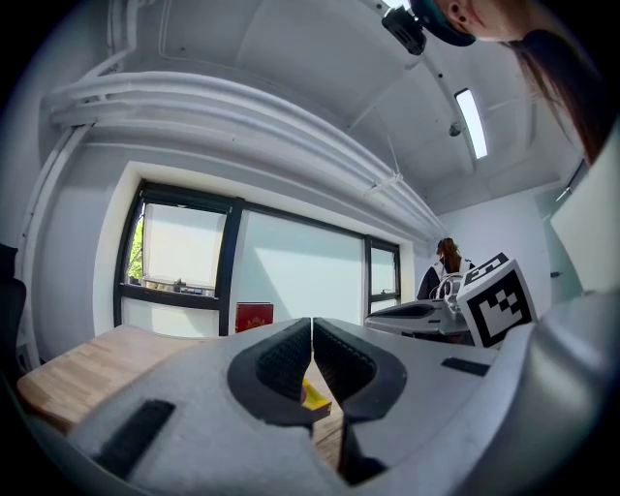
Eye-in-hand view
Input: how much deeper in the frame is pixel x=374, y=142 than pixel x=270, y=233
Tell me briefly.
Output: From the viewpoint, pixel x=374, y=142 is farther than pixel x=270, y=233 by approximately 0.60 metres.
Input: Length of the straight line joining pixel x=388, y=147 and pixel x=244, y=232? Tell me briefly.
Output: Pixel x=388, y=147 and pixel x=244, y=232 sit about 2.53 metres from each other.
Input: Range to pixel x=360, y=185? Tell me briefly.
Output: In camera coordinates, pixel x=360, y=185 has a depth of 1.23 metres.
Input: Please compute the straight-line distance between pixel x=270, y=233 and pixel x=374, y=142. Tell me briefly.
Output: Pixel x=270, y=233 and pixel x=374, y=142 sit about 2.18 metres from each other.
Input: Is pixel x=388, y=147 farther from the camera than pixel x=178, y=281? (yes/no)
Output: Yes
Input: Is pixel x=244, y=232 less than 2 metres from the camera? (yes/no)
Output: Yes
